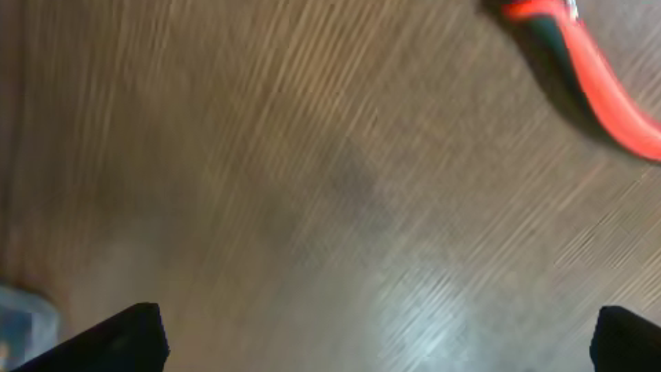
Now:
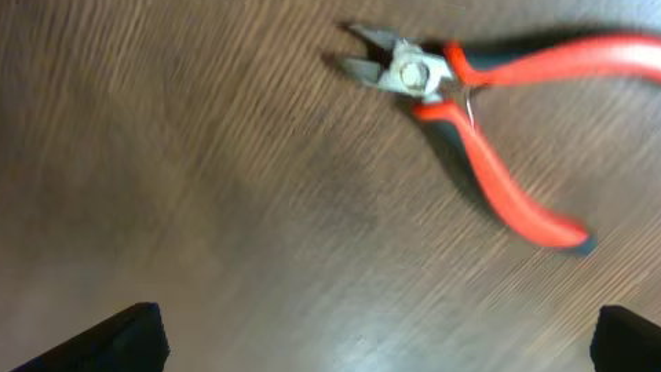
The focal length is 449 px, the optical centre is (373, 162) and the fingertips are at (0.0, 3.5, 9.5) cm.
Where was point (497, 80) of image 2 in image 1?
out of view
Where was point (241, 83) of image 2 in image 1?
out of view
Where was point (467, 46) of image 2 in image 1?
out of view
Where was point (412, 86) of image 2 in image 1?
out of view
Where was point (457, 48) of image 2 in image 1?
out of view
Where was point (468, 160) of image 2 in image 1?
[569, 62]
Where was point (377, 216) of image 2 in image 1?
[461, 141]
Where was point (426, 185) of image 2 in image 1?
[516, 101]
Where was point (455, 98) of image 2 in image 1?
out of view
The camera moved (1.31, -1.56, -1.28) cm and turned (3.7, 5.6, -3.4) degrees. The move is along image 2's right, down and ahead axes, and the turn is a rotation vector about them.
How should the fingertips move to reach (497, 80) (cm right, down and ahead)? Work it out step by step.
In image 1: out of view, so can't triangulate
Depth ≈ 12.6 cm
Right of the camera = (x - centre x) * depth / focal length = (497 - 373) * 12.6 / 449 = 3.5 cm
Down from the camera = (y - centre y) * depth / focal length = (80 - 162) * 12.6 / 449 = -2.3 cm
From the fingertips = (right, down, depth) - fingertips = (3.5, -2.3, 12.6) - (0.0, 3.5, 9.5) = (3.5, -5.8, 3.1) cm
Between the fingers? no
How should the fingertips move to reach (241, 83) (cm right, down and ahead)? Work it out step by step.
In image 1: out of view, so can't triangulate
Depth ≈ 13.9 cm
Right of the camera = (x - centre x) * depth / focal length = (241 - 373) * 13.9 / 449 = -4.1 cm
Down from the camera = (y - centre y) * depth / focal length = (83 - 162) * 13.9 / 449 = -2.4 cm
From the fingertips = (right, down, depth) - fingertips = (-4.1, -2.4, 13.9) - (0.0, 3.5, 9.5) = (-4.1, -5.9, 4.4) cm
Between the fingers? no
